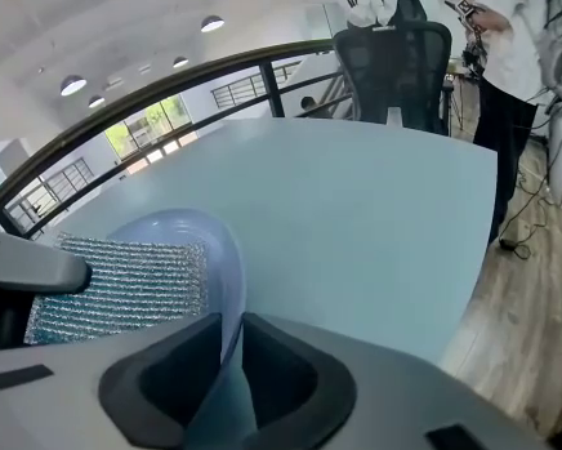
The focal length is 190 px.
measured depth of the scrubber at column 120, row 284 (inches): 4
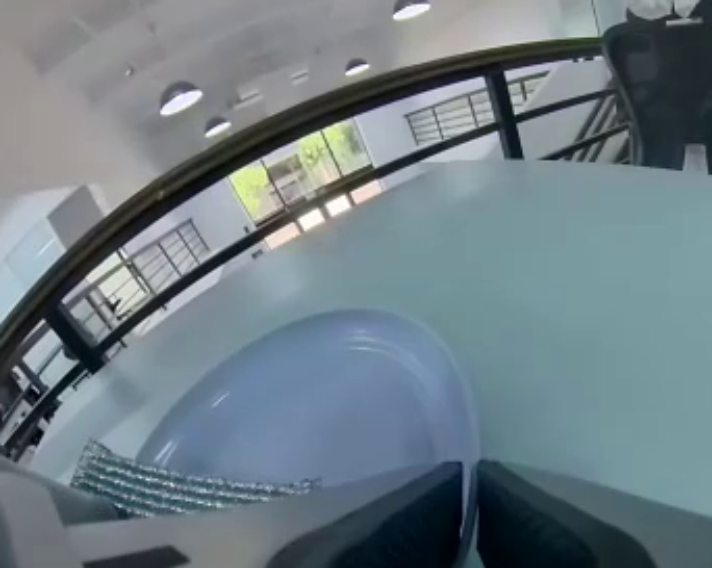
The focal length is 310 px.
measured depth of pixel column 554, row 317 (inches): 7
